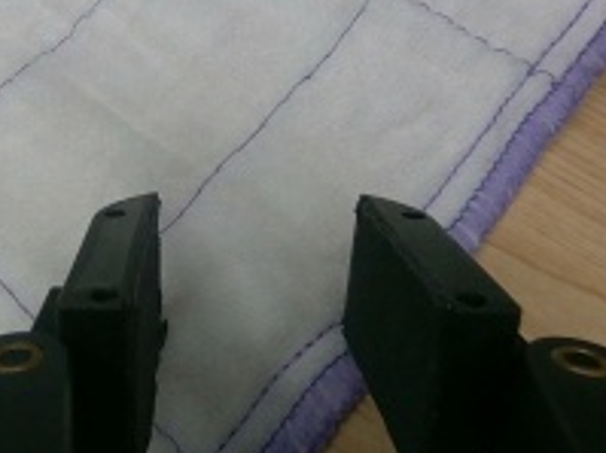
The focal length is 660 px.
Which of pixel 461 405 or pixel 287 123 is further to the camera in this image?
pixel 287 123

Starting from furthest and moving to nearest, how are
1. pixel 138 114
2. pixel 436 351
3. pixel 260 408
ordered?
pixel 138 114, pixel 260 408, pixel 436 351

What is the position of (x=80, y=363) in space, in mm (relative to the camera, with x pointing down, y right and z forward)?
(14, -23, 66)

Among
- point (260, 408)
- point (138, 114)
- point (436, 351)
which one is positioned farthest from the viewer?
point (138, 114)

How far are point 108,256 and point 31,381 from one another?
19 millimetres

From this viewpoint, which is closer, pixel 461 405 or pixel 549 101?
pixel 461 405

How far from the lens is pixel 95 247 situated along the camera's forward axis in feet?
0.25

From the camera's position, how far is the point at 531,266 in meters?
0.12

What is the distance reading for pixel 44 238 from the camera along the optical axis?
10.9 centimetres

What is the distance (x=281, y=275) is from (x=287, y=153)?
0.080ft

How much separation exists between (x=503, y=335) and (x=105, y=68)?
9.2 centimetres

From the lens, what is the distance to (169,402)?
0.10 m

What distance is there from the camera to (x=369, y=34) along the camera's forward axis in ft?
0.46

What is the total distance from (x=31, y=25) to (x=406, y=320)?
10.4cm

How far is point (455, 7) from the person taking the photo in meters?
0.14

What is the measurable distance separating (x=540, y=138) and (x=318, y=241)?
0.163ft

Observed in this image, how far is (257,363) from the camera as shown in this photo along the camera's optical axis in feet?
0.35

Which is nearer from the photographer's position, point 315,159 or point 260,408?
point 260,408

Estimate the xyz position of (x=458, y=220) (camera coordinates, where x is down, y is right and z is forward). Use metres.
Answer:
(-0.001, 0.027, 0.124)

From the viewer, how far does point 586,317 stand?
0.396ft

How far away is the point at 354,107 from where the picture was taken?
13.1 centimetres

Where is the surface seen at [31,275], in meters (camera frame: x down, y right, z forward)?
(0.008, -0.045, 0.105)

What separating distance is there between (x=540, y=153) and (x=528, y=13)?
0.03 metres
